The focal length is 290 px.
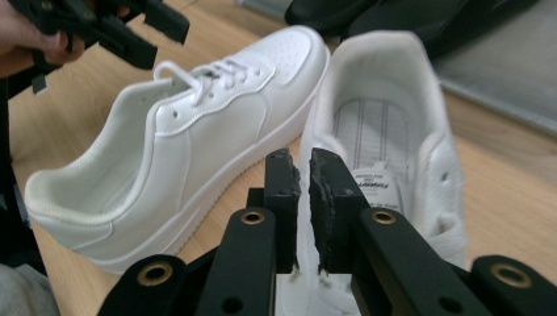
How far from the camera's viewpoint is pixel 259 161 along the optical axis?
266 mm

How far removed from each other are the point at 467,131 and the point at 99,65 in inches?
19.49

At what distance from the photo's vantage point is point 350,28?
0.288 metres

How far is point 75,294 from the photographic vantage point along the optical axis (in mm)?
238

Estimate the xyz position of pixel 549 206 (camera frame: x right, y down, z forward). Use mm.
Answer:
(186, 33, 194)

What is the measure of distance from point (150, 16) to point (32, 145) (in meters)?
0.257

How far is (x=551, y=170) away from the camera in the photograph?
206mm

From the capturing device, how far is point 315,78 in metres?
0.259

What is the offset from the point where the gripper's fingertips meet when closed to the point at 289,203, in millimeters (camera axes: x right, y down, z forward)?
(-6, 6, -34)

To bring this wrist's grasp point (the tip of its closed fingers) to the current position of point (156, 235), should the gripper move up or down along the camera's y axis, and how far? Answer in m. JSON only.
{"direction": "down", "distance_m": 0.050}

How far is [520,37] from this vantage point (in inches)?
10.79

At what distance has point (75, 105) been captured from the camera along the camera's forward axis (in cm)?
39.2

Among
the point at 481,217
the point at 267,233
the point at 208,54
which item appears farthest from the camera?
the point at 208,54

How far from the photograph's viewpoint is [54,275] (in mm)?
252

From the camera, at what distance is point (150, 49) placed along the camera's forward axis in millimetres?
206

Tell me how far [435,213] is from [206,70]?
0.622ft

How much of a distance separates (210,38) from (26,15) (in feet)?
0.796

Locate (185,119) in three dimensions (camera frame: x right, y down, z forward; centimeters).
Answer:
(-6.1, -2.5, 18.9)

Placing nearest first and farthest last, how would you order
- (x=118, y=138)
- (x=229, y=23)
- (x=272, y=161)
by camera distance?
(x=272, y=161) < (x=118, y=138) < (x=229, y=23)

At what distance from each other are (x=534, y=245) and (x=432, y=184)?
123 millimetres

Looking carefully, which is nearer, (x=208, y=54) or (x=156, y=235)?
(x=156, y=235)

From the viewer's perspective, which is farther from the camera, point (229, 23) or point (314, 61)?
point (229, 23)

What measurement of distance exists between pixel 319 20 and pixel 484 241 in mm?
256

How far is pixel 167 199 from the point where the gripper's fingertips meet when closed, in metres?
0.124

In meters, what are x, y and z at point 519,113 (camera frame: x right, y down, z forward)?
(0.195, -0.035, 0.229)

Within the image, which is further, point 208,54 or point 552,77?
point 208,54

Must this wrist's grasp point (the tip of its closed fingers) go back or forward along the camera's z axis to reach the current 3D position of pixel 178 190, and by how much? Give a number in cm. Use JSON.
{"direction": "forward", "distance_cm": 9.0}
